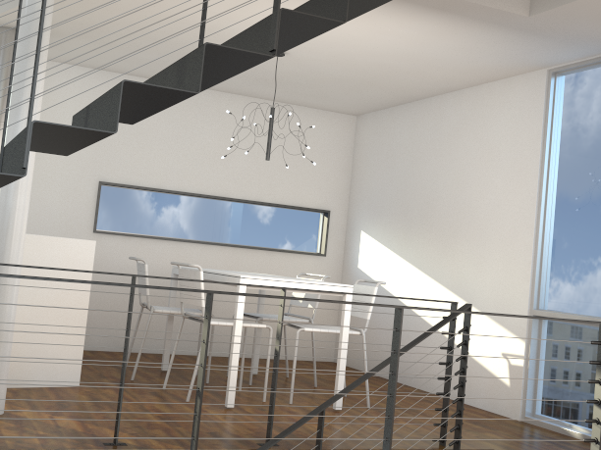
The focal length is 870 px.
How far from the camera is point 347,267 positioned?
7644 mm

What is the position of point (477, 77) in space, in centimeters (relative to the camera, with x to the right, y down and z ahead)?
(121, -100, 587)

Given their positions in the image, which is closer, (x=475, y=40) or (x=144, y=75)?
(x=475, y=40)

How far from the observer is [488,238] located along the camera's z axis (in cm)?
579

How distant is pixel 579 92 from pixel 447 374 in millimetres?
2024

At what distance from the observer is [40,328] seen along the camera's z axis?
193 inches

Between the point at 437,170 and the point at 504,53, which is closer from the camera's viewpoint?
the point at 504,53

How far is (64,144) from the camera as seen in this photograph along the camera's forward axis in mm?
3097

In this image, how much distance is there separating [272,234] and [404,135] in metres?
1.46

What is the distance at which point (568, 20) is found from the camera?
14.5ft

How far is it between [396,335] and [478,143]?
3276 mm

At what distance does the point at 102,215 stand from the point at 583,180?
3.75 metres

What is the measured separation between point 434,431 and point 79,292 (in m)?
2.15

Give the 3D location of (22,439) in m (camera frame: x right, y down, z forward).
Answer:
(-1.13, 0.87, 3.60)

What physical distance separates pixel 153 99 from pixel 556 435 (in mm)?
3191

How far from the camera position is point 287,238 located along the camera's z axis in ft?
25.0

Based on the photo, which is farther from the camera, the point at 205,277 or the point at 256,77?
the point at 256,77

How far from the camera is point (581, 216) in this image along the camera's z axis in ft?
16.7

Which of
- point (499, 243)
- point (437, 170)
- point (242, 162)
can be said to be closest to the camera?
point (499, 243)

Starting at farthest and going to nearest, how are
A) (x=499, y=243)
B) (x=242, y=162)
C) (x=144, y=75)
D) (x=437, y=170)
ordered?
(x=242, y=162), (x=144, y=75), (x=437, y=170), (x=499, y=243)

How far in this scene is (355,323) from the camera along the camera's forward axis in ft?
24.2

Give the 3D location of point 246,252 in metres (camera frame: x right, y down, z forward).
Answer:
(-0.45, 0.23, 7.37)

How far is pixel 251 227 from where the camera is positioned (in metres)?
7.48
